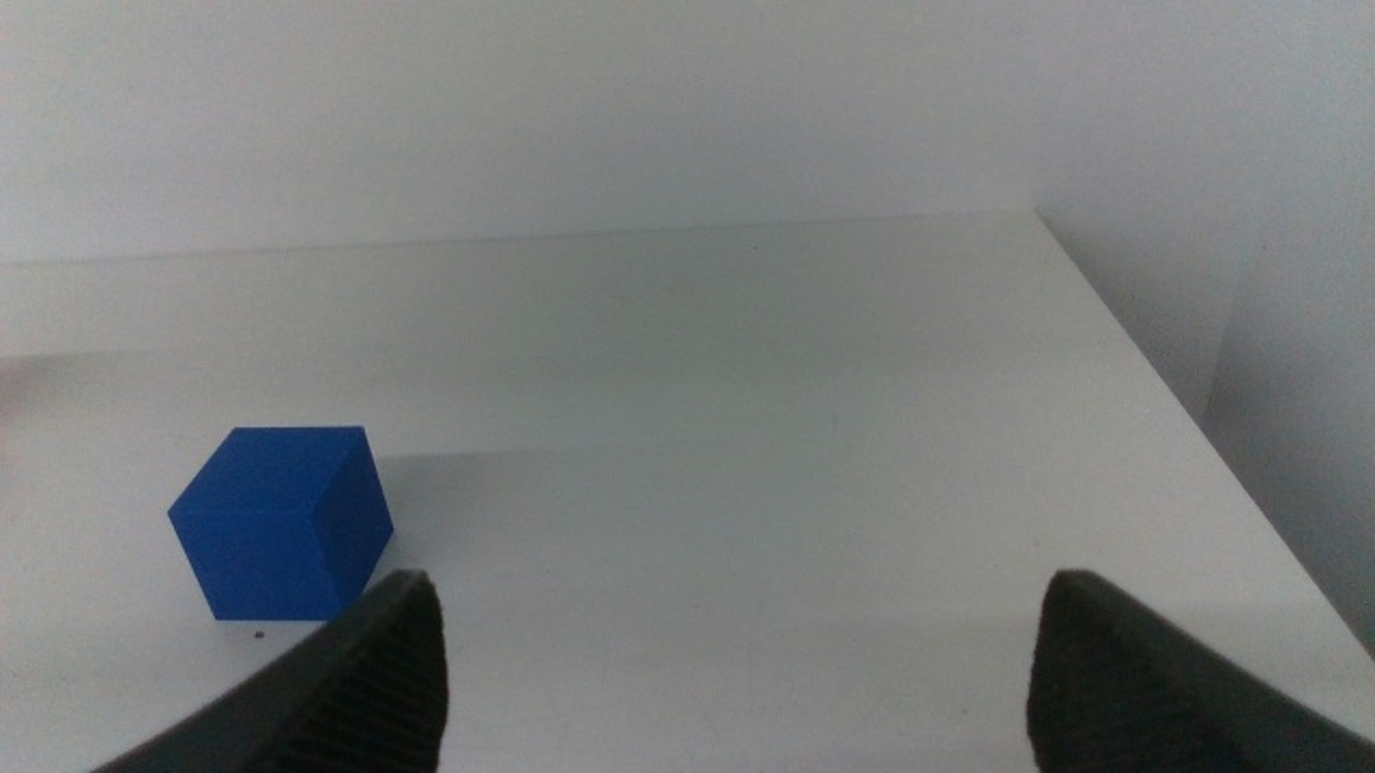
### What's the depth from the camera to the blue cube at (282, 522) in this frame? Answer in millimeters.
The blue cube at (282, 522) has a depth from the camera of 317 millimeters.

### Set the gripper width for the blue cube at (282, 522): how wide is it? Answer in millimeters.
The width across the blue cube at (282, 522) works out to 76 millimeters.

